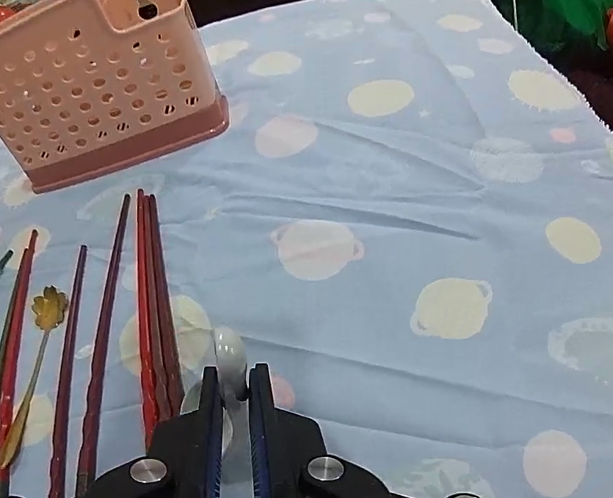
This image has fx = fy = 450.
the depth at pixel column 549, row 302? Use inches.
8.1 in.

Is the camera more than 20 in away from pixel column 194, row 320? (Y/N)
N.

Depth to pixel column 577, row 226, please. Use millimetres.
231 mm.

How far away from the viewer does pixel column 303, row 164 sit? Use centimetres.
30.0 cm.

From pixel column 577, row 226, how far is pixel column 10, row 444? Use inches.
13.4 in.

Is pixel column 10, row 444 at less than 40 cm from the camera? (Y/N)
Y.

